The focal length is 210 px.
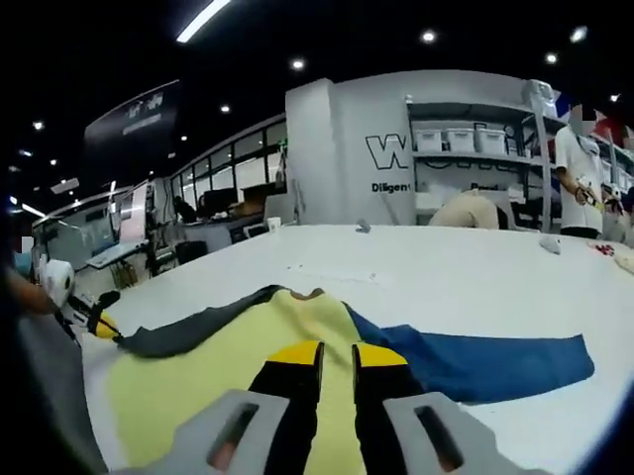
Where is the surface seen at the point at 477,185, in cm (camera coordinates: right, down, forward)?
(179.7, -75.6, 198.5)

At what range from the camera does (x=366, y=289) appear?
412mm

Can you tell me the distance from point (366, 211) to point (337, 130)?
117.8cm

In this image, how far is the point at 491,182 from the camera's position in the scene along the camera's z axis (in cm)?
188.4

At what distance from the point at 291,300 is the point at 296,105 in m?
3.04

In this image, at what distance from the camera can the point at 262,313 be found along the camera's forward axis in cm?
34.2

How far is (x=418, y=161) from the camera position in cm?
224.9

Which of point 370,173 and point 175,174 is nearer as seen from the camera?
point 370,173

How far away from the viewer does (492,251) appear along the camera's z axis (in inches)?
20.25

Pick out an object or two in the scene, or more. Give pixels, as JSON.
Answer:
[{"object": "blue template", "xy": [495, 361]}]

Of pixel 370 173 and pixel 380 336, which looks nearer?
pixel 380 336

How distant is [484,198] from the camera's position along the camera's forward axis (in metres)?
1.08

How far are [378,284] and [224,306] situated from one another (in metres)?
0.32

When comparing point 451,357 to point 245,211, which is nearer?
point 451,357

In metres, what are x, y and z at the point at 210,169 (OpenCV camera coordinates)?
(-3.124, -2.058, 4.575)

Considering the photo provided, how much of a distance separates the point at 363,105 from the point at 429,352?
9.786 ft

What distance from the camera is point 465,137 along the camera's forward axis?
149.2cm

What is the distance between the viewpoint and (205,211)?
8.817 ft
